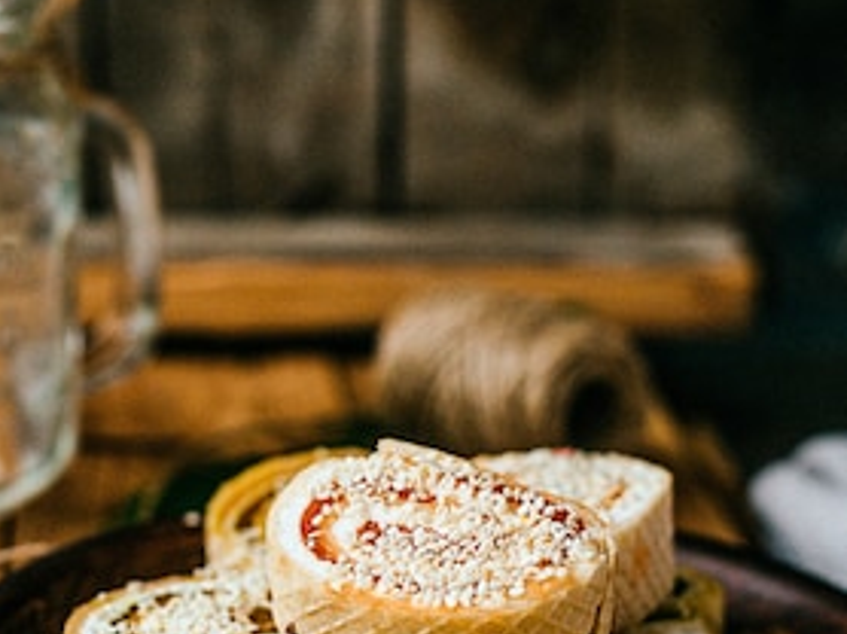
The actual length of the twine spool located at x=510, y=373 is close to 0.070 m.
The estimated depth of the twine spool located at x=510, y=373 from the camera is 0.876 m.
